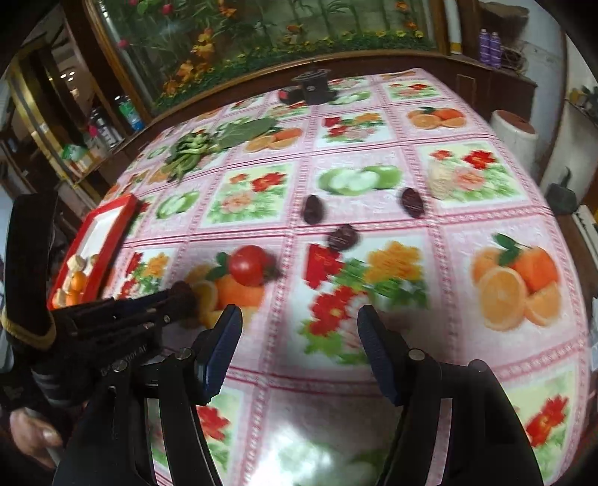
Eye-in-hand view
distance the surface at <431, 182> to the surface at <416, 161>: 56 mm
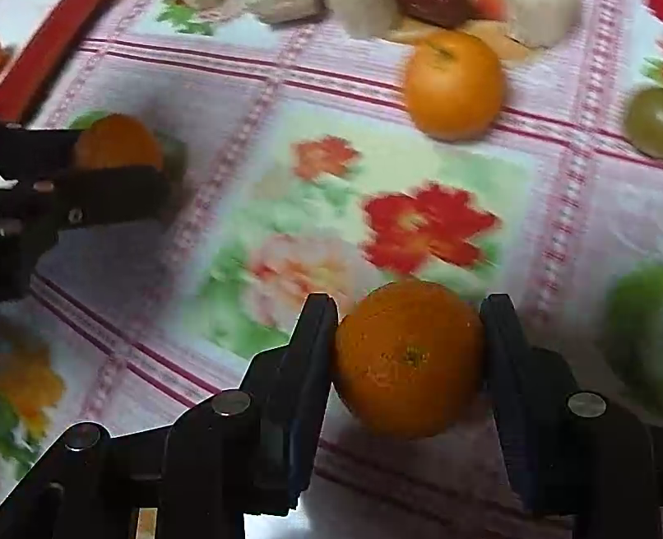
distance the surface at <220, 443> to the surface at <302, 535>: 76 mm
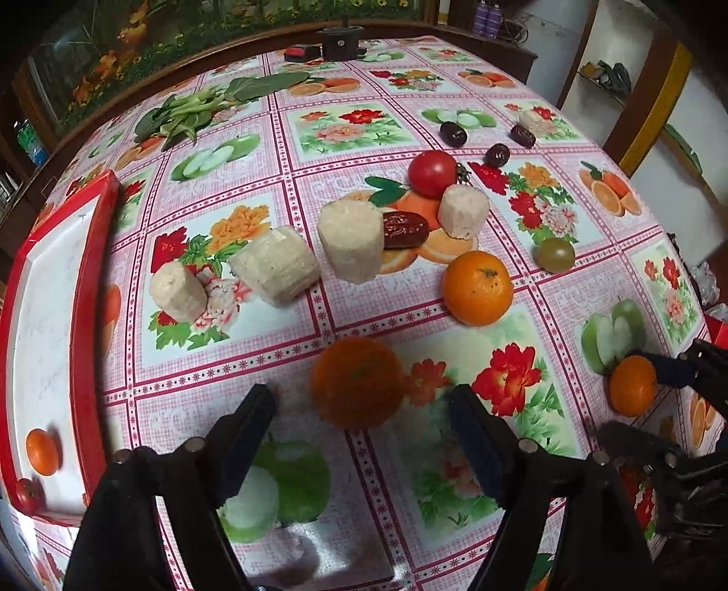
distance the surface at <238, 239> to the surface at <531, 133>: 275 mm
